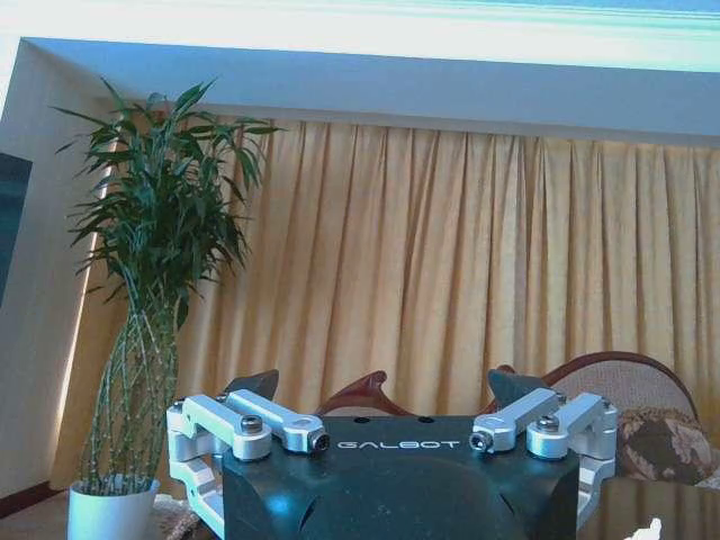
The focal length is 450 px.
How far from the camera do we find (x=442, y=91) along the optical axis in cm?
219.3

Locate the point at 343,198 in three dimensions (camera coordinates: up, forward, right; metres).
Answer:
(0.470, 2.679, -0.110)

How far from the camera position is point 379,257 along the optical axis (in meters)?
2.616

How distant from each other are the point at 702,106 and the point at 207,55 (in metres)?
2.367

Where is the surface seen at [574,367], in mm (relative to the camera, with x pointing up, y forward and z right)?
(-402, 1950, 940)

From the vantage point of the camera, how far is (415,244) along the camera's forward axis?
2.612 m

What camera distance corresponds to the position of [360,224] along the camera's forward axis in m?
2.655

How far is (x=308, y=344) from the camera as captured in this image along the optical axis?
8.327ft

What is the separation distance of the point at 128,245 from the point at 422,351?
1.580m

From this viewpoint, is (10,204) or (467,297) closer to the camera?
(10,204)

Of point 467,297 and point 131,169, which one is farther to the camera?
point 467,297

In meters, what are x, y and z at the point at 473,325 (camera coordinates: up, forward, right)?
(-0.279, 2.502, 0.628)

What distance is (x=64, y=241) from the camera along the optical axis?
244.5 cm

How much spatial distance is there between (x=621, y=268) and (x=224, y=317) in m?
2.331

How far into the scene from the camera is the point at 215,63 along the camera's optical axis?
213.0 cm

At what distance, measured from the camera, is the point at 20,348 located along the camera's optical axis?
2224 millimetres

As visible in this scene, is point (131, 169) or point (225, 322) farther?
point (225, 322)

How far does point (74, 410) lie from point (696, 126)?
12.262 feet

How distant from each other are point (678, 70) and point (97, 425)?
2825mm

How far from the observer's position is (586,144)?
2701mm

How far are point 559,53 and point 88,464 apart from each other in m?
2.580
